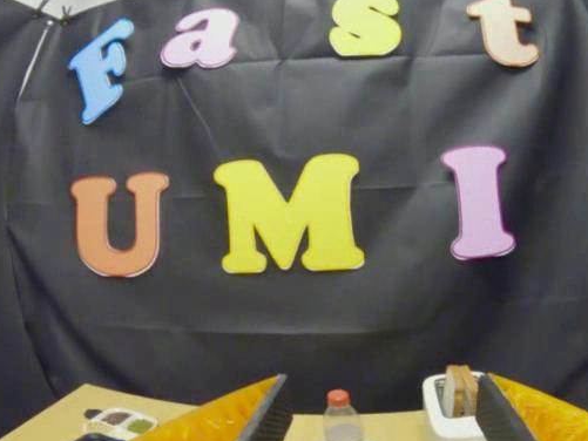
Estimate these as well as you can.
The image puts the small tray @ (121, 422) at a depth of 68.0cm.
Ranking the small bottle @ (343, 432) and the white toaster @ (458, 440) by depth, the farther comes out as the small bottle.
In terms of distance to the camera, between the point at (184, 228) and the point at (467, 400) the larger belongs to the point at (184, 228).
